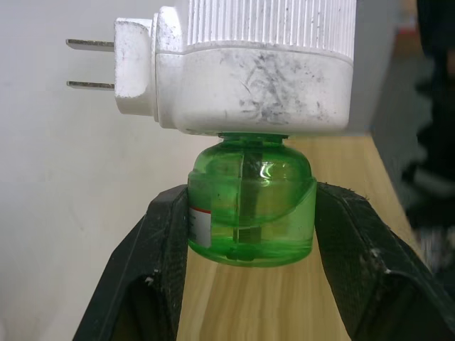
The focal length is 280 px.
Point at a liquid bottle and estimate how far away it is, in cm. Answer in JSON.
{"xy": [250, 202], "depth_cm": 7.9}
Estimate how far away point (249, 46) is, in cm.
6.3
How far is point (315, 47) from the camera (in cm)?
6.6
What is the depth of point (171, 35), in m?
0.069
